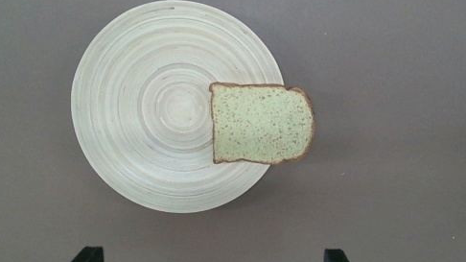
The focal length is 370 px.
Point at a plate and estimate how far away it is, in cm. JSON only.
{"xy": [159, 106], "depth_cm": 54.6}
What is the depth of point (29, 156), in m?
0.566
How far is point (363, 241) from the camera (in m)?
0.587
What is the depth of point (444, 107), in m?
0.549
